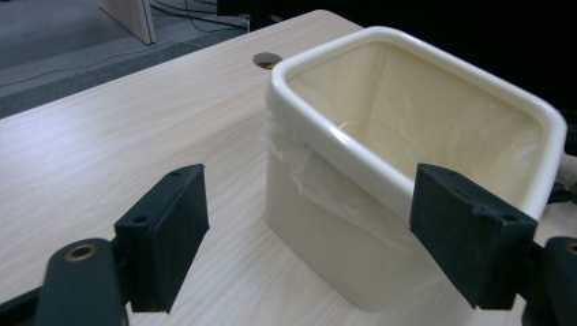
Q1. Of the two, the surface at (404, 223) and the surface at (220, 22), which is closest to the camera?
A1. surface at (404, 223)

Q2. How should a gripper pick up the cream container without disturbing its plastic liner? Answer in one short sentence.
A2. Grip it gently by the rim or wall and keep it upright so the liner stays in place.

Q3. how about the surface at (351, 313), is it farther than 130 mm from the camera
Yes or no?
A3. yes

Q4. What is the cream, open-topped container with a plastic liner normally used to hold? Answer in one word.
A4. Trash

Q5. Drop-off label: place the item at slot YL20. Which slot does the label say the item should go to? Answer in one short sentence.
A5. The item should go to slot YL20.

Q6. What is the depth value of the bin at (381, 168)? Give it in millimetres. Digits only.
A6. 140

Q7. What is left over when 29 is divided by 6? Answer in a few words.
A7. A remainder of 5

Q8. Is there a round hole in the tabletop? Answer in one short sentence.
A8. Yes, there is a round hole near the far edge of the tabletop.

